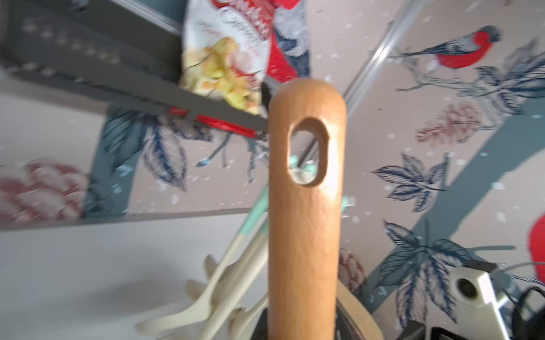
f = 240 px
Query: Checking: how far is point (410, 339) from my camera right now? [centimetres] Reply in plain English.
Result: Somewhere near 25.0 cm.
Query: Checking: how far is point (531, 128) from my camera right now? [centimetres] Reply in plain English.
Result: Somewhere near 53.7 cm.
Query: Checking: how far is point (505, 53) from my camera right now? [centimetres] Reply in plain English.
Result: Somewhere near 58.2 cm.
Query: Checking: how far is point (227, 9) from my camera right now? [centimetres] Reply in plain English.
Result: Somewhere near 40.3 cm.
